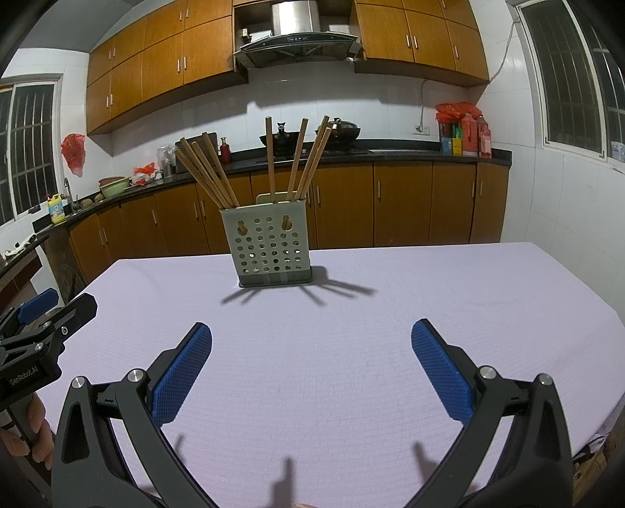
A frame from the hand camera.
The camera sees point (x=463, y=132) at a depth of 148.3 cm.
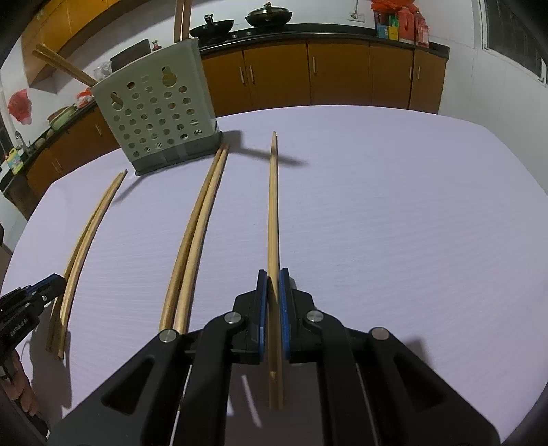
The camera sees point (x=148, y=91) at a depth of 16.7 cm.
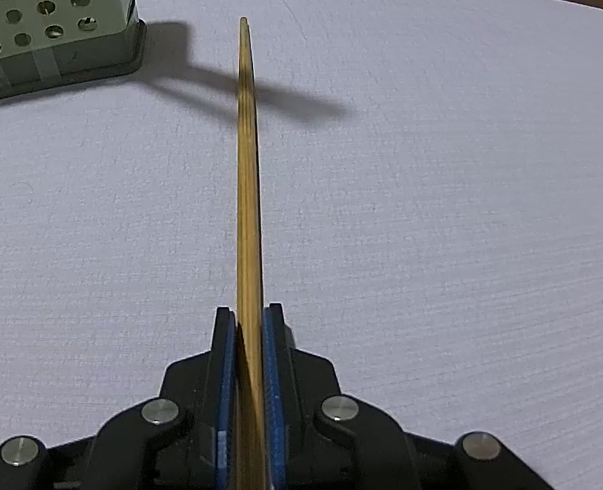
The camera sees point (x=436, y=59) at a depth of 22.9 cm.
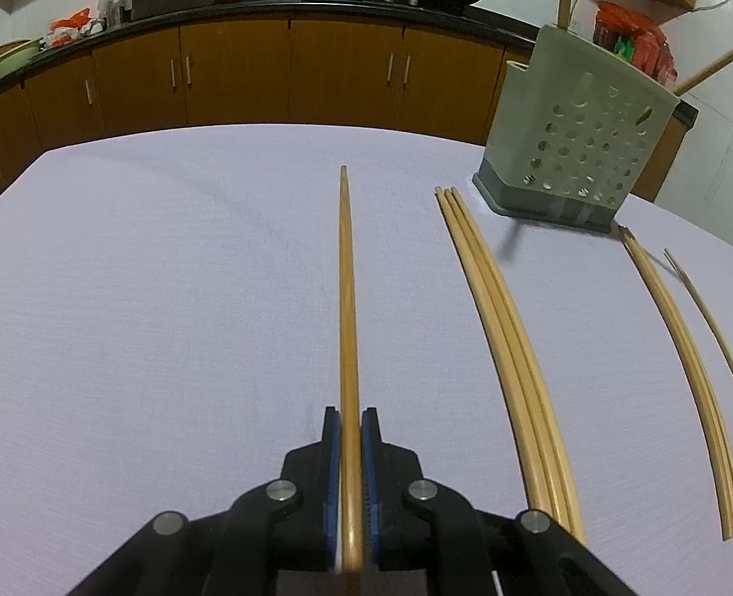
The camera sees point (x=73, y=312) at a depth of 14.8 cm.
